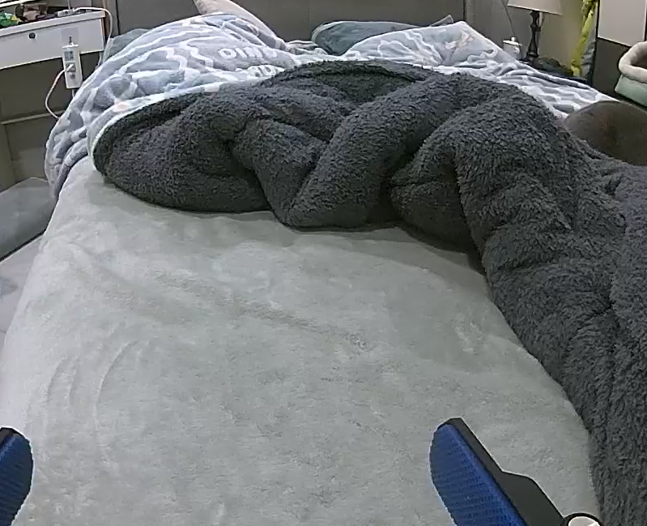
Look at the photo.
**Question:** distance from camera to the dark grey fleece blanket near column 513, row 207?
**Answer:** 38.1cm or so.

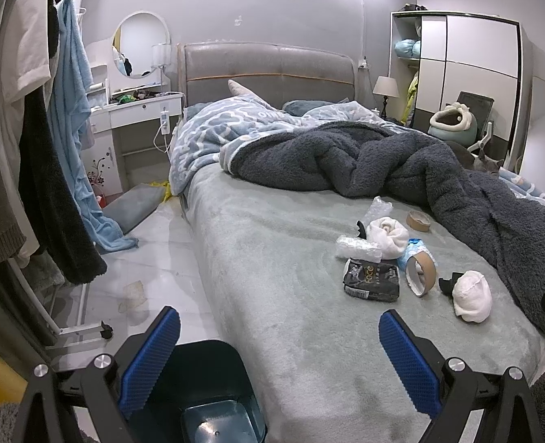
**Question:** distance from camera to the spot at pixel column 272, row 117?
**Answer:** 105.6cm or so.

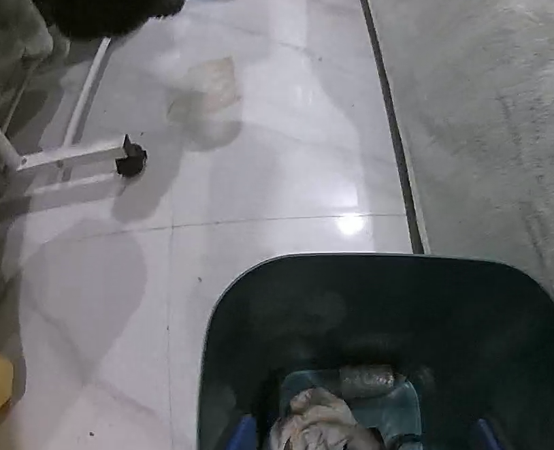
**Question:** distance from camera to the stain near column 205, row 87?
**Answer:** 71.6cm or so.

